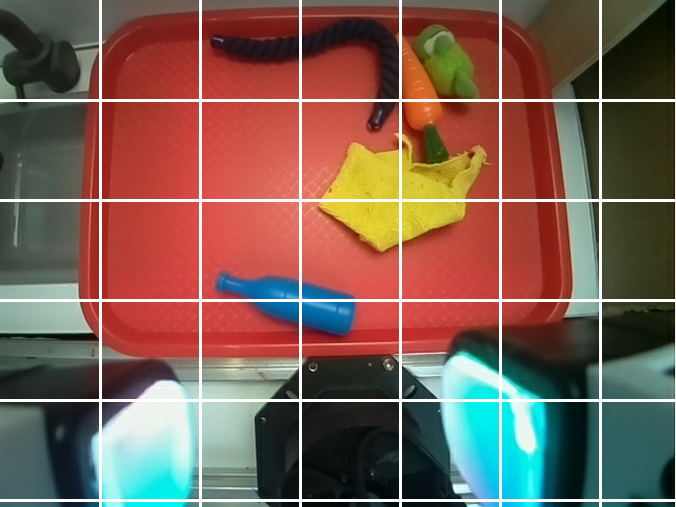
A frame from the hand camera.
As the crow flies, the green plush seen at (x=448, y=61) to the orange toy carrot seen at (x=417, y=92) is 1.4 inches.
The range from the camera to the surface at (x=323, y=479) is 7.6 inches.
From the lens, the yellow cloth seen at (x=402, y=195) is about 10.5 inches away.
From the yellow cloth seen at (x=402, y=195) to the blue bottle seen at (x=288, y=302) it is 4.7 inches.
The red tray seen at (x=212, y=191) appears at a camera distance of 11.5 inches.
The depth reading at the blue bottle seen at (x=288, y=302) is 10.5 inches.
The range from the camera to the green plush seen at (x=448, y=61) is 11.0 inches.
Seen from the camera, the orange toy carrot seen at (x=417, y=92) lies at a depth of 11.1 inches.
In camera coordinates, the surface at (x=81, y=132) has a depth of 11.8 inches.
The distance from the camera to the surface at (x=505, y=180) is 11.8 inches.
